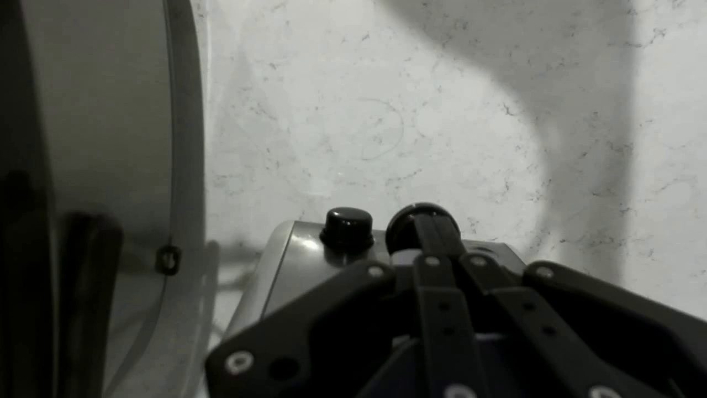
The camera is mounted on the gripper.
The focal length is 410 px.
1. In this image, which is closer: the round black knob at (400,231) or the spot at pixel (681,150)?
The round black knob at (400,231) is closest.
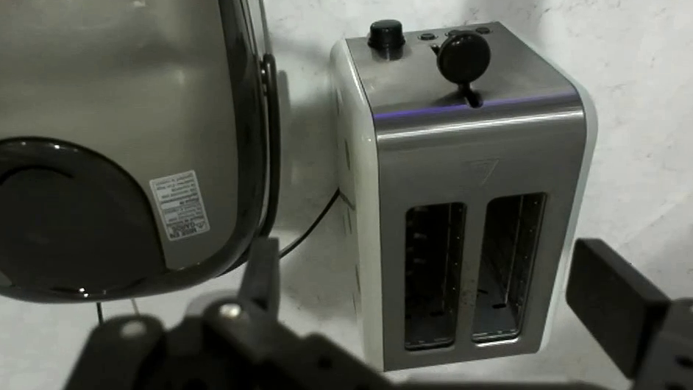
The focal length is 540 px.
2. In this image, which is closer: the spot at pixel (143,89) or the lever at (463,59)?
The spot at pixel (143,89) is closest.
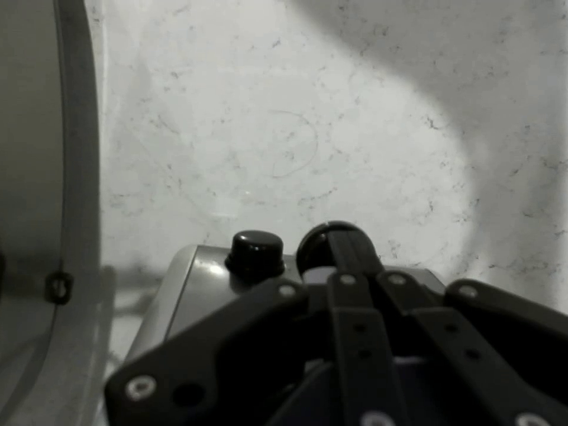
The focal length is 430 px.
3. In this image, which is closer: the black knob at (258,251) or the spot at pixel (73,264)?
The black knob at (258,251) is closest.
